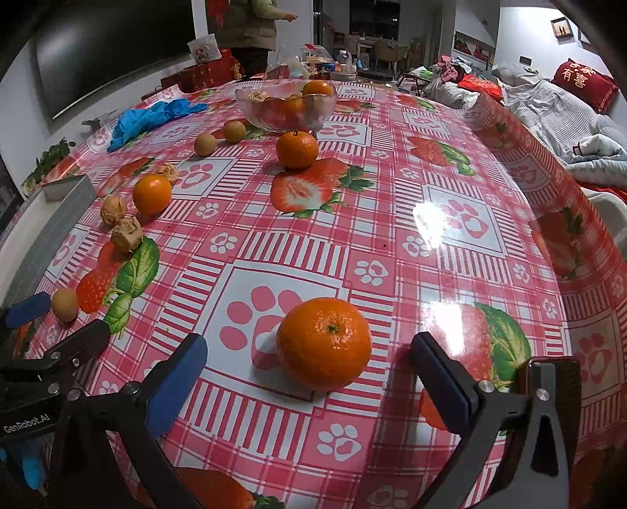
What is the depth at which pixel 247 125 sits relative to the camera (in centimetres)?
28.0

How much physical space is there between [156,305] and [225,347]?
0.185 ft

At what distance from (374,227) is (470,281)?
0.077 meters

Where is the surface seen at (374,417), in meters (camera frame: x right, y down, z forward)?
(0.031, 0.069, 0.092)

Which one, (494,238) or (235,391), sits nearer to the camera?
(235,391)

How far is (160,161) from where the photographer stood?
237mm

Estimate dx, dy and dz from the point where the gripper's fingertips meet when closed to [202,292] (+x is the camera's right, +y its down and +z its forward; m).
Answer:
(-0.063, -0.022, 0.003)

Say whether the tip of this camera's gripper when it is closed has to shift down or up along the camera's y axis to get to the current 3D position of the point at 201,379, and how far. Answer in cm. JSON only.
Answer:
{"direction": "down", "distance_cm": 1.9}

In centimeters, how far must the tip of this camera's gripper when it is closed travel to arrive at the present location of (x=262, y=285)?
3.8

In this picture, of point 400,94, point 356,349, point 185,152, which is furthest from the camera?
point 400,94

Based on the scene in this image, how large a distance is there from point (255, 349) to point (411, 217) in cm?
14.2

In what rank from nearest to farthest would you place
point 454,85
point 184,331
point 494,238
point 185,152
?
point 184,331 < point 494,238 < point 185,152 < point 454,85

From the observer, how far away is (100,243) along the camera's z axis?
16.1cm

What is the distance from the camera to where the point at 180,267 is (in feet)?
0.471

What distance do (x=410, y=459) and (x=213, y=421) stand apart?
3.70 inches

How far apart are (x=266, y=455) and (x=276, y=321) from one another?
68 millimetres

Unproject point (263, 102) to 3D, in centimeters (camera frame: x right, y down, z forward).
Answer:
(-4.8, -18.0, 21.5)

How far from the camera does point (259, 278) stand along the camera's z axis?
0.138 m

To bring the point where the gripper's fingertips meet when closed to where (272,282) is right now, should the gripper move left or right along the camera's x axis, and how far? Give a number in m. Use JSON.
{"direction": "left", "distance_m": 0.021}

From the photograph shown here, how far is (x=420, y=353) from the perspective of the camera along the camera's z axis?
0.095 m

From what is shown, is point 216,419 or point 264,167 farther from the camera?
point 264,167

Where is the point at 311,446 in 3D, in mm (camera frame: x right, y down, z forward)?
(2, 79, 85)

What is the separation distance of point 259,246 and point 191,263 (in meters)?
0.047

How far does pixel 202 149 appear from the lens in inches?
8.72

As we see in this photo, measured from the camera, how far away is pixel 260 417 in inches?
3.64

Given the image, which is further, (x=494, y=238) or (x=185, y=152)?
(x=185, y=152)

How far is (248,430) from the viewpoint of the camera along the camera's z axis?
0.089 meters
